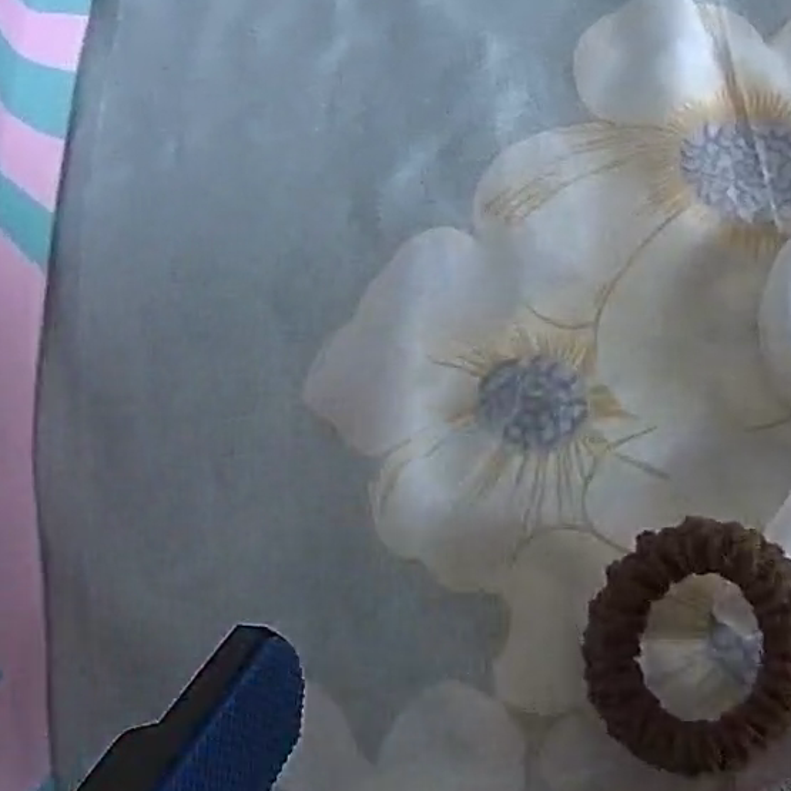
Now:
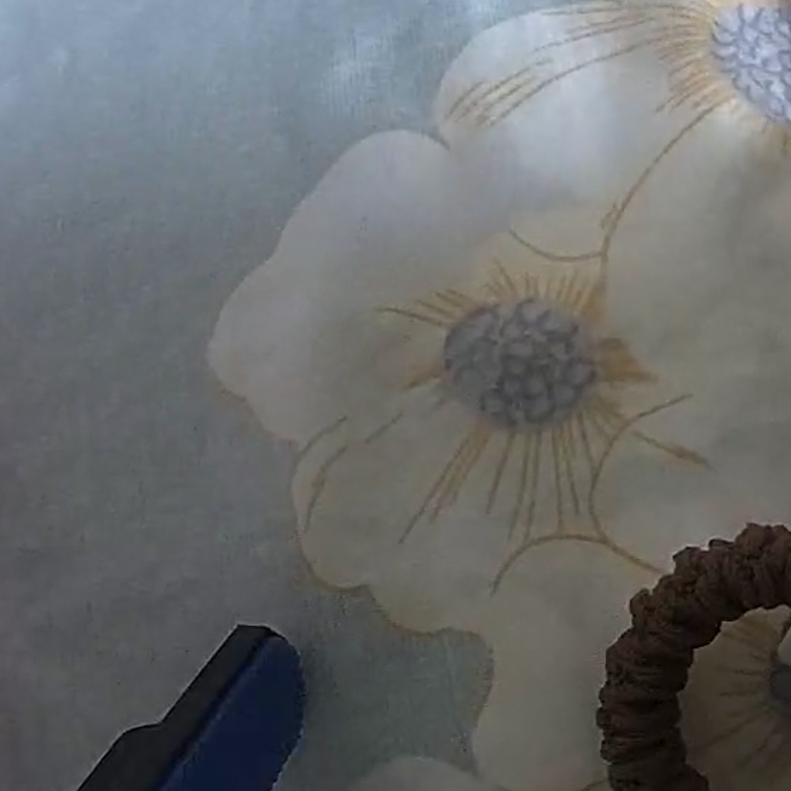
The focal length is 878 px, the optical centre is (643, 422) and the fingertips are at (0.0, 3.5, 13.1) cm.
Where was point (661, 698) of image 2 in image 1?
[627, 636]
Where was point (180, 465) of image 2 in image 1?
[279, 471]
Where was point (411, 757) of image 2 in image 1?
[448, 682]
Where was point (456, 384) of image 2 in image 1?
[487, 417]
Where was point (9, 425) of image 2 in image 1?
[141, 437]
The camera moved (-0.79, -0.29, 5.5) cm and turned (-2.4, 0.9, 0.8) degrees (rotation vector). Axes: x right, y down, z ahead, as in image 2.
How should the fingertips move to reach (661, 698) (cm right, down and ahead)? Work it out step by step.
Same point in image 1: (627, 636)
Lens distortion: small
Without the rotation = (627, 636) rotated by (2.4, -0.9, -0.8) degrees = (616, 598)
Shift in y = 598 − 698 = -100 px
Pixels from centre = 598 − 422 = 176 px
Depth = (focal length × move down − pixels from centre × move ahead) ÷ shift = (878 × (-0.29) − 176 × 5.5) ÷ (-100) = (-254.62 − 968) ÷ (-100) = -1222.62 ÷ (-100) = 12.2 cm
Right of the camera ≈ 0.3 cm
Down from the camera ≈ 4.0 cm
Offset = (right, down, depth) − fingertips = (0.3, 4.0, 12.2) − (0.0, 3.5, 13.1) = (0.3, 0.5, -0.9) cm
Between the fingers? yes
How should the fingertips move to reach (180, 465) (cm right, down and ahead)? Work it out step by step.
Same point in image 1: (279, 471)
Lens distortion: too large to triangulate
Depth by eye ≈ 13.1 cm
Right of the camera ≈ -7.7 cm
Down from the camera ≈ 0.7 cm
Offset = (right, down, depth) − fingertips = (-7.7, 0.7, 13.1) − (0.0, 3.5, 13.1) = (-7.7, -2.8, 0.0) cm
Between the fingers? no
